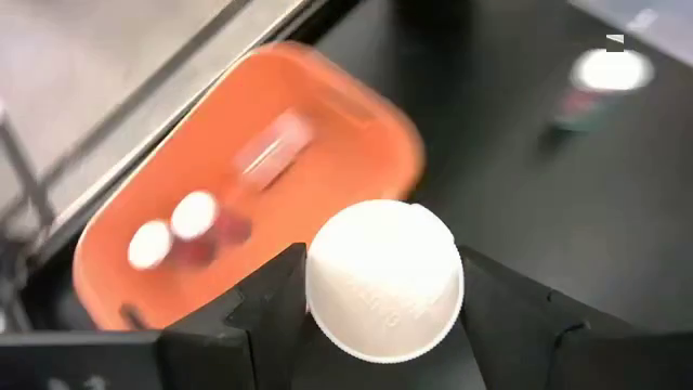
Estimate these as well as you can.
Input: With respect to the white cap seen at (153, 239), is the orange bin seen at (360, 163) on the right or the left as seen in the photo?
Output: Right
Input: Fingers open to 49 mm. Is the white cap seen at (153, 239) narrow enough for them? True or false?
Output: True
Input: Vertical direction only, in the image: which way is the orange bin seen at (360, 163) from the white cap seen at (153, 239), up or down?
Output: Up
